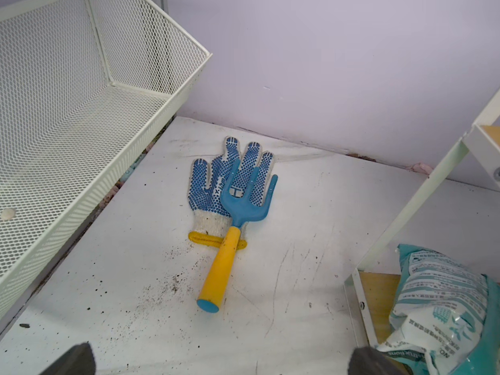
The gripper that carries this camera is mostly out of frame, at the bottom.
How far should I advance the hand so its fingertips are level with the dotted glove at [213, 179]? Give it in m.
0.328
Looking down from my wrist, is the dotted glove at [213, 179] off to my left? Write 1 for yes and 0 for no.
1
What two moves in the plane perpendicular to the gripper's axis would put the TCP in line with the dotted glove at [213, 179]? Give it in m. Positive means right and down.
-0.020, 0.062
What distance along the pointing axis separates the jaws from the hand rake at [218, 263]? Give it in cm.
18.8
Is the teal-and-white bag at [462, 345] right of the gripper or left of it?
right
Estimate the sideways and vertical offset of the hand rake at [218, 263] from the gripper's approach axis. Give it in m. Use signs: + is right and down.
-0.010, 0.105
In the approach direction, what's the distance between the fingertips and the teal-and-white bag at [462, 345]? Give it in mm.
57
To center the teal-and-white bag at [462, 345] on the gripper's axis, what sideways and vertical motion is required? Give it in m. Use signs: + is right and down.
0.154, 0.066
